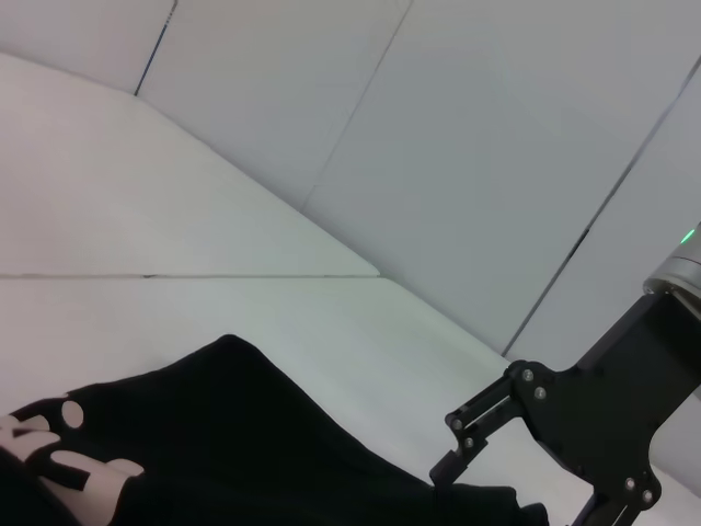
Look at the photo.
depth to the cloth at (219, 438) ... 38.7 cm
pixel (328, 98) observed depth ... 103.4 cm
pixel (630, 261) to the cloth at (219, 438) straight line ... 63.7 cm
